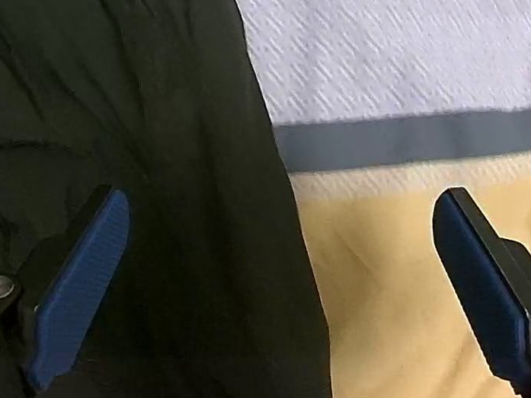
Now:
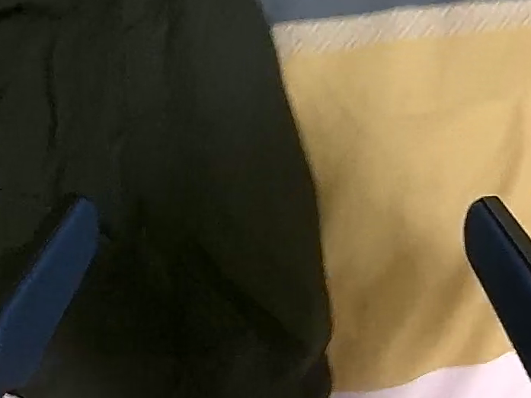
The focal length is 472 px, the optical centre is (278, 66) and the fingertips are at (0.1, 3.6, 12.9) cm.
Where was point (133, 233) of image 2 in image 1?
[160, 367]
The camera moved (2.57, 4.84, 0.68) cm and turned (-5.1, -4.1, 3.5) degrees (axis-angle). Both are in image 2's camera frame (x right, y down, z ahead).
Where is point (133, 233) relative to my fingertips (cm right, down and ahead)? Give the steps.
In image 1: (160, 367)
Lens distortion: too large to triangulate
Estimated depth ≈ 16.7 cm
Right of the camera ≈ -5.6 cm
Down from the camera ≈ 6.4 cm
From the fingertips = (right, down, depth) - fingertips = (-5.6, 6.4, 16.7) - (0.1, 3.6, 12.9) = (-5.7, 2.8, 3.8) cm
If I closed now, would that point be between the fingertips? no
